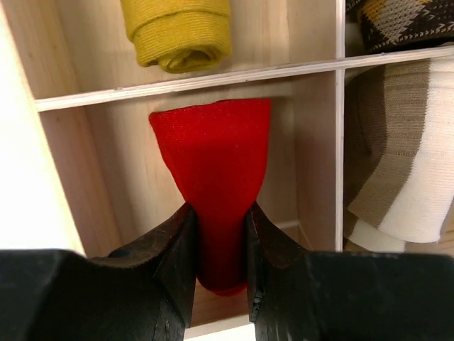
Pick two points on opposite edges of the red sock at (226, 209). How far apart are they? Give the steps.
Physical span ~ 8.5 cm
Endpoints: (208, 104), (241, 290)
Apparent span = sqrt((241 - 208)**2 + (290 - 104)**2) = 189 px
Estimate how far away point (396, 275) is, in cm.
3.2
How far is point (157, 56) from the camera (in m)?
0.091
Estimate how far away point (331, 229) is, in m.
0.130
